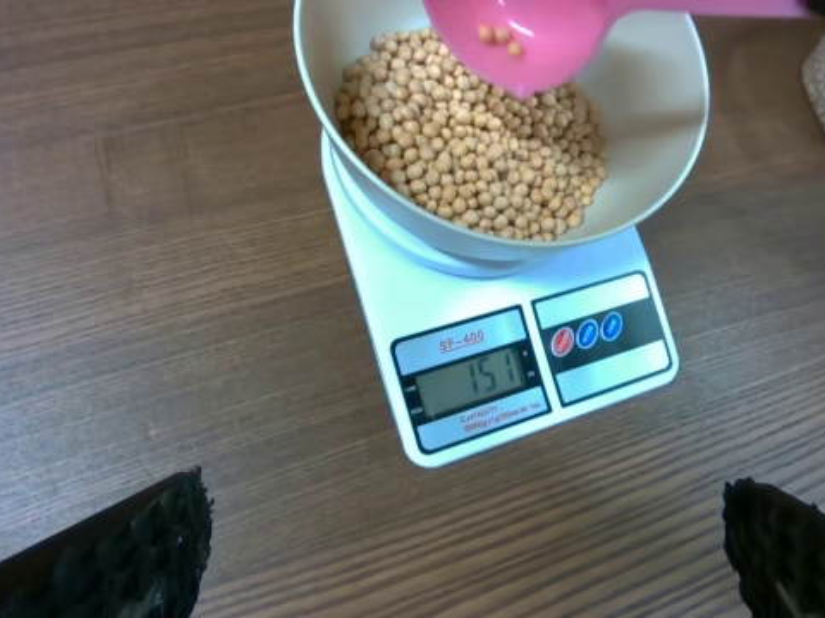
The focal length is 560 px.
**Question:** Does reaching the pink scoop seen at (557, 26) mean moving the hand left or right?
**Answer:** right

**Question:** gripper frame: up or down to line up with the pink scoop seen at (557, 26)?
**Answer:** up

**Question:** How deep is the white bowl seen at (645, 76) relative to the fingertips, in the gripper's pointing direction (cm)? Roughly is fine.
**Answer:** 21

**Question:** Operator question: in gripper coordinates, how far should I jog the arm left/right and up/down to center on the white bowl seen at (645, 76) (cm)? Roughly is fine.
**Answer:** 8 right; 6 up

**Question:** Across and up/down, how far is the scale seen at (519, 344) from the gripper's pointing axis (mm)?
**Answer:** 19 right; 64 down

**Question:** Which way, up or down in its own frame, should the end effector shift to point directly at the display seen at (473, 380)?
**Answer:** down

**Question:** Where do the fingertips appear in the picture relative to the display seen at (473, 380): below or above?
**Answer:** below

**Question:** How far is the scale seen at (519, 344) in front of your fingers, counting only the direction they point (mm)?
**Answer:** 169

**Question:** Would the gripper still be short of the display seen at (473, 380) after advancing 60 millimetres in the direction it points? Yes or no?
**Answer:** yes

